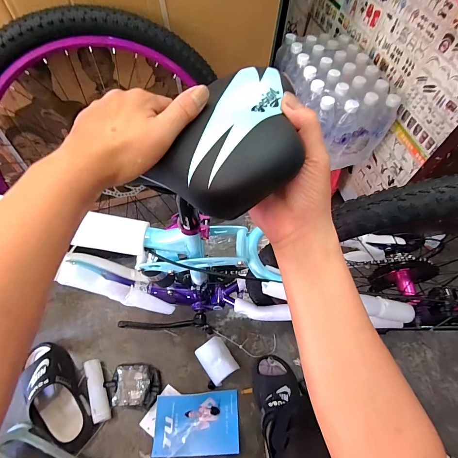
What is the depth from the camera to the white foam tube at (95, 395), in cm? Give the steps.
Edges: (92, 359), (103, 422)
True size across the view ≈ 16.6 cm
Size in the image = √((103 − 92)² + (422 − 359)²) = 64 px
Focal length ≈ 280 px
Depth = focal length × true size ÷ size in the image = 280 × 16.6 ÷ 64 = 72.6 cm
